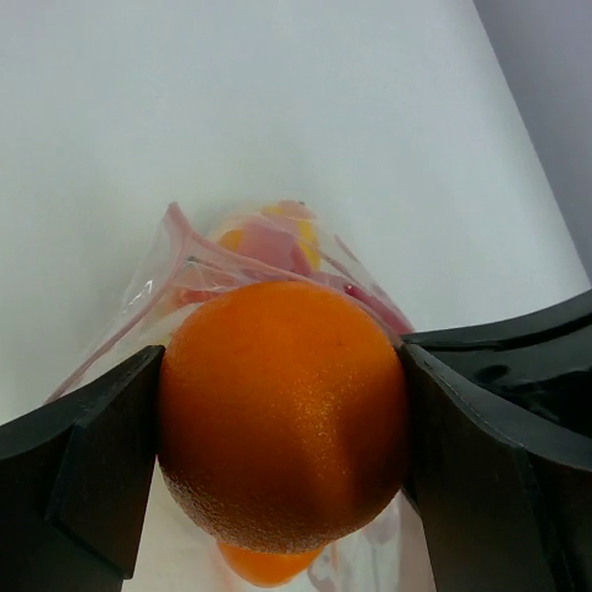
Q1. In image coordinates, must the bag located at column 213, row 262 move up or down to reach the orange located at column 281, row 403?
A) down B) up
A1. A

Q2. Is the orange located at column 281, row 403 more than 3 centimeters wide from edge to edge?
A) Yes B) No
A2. A

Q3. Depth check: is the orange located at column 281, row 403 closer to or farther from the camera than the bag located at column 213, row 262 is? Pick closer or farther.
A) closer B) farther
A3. A

